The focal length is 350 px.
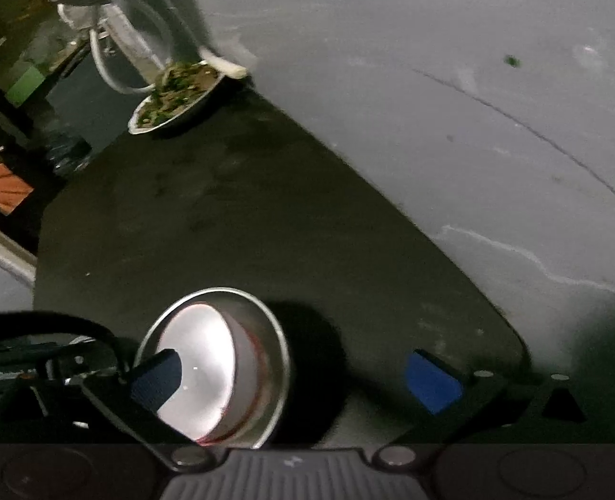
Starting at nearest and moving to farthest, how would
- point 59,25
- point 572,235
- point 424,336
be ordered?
point 572,235
point 424,336
point 59,25

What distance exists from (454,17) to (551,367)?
0.205 m

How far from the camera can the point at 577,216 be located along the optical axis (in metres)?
0.102

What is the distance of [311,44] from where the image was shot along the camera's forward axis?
21.9 centimetres

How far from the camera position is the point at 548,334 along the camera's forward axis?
16.6 cm

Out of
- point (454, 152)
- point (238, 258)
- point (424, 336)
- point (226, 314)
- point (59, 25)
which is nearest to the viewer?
point (454, 152)

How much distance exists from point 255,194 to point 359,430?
0.250 m

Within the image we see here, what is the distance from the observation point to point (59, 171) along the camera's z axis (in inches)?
59.79

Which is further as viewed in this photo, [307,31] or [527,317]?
[307,31]

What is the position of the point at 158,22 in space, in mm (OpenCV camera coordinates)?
(-331, -522, 624)

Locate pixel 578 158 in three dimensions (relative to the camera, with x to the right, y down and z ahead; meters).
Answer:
(0.088, -0.031, 0.087)

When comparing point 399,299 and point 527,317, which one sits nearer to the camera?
point 527,317

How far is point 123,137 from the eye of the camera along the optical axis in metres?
0.608

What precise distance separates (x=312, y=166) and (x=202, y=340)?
0.729ft

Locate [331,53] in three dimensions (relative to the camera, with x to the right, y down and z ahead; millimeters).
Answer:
(16, -129, 205)

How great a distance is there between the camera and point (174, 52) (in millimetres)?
708

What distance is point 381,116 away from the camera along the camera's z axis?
0.683ft

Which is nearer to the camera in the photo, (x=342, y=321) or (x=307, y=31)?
(x=307, y=31)

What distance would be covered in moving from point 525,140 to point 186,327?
201 millimetres

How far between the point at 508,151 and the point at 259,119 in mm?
376

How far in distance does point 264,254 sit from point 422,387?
0.216 meters

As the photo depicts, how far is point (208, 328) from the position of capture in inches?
7.65

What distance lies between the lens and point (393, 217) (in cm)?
28.4
